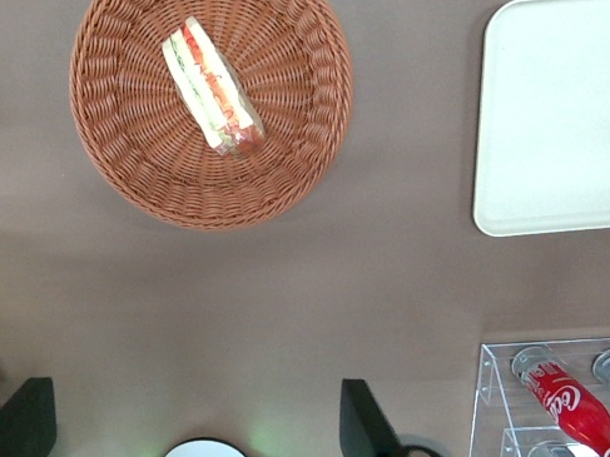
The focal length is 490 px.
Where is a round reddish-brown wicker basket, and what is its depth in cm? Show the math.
Position in the image: (263, 14)
Edge pixels: (70, 82), (351, 82)
Size in the image = 351 − 70 = 281 px
Physical size ≈ 29.0 cm
Depth = focal length × physical size ÷ size in the image = 490 × 29.0 ÷ 281 = 50.6 cm
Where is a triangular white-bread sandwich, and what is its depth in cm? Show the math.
Position in the image: (207, 83)
Edge pixels: (186, 102), (234, 74)
Size in the image = √((234 − 186)² + (102 − 74)²) = 56 px
Physical size ≈ 5.4 cm
Depth = focal length × physical size ÷ size in the image = 490 × 5.4 ÷ 56 = 47.2 cm
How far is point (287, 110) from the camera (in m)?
0.545
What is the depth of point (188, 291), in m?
0.643
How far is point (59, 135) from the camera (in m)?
0.579
